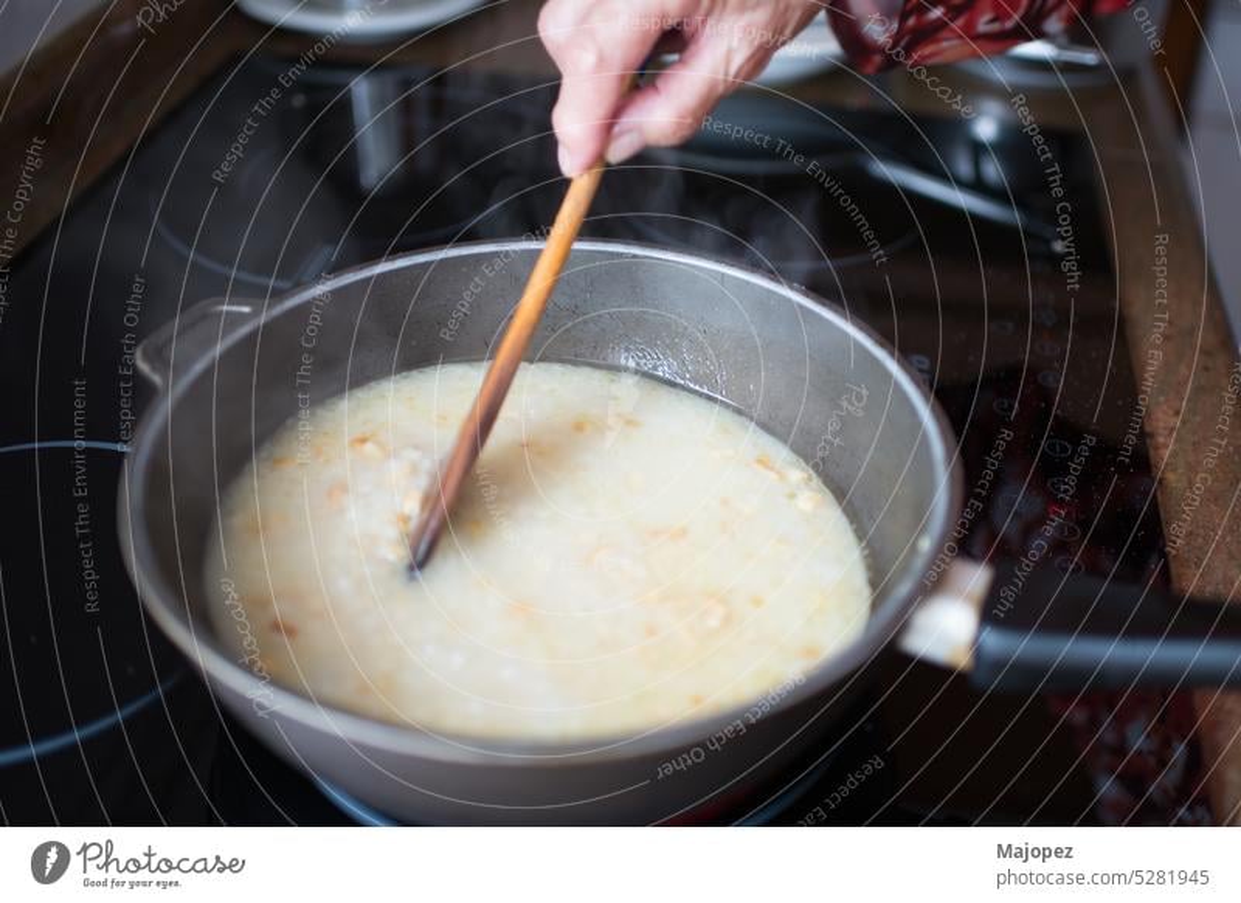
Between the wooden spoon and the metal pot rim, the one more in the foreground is the metal pot rim.
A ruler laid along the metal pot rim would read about 26.1 centimeters.
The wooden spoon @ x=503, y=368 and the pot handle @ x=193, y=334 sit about 12.6 centimeters from each other.
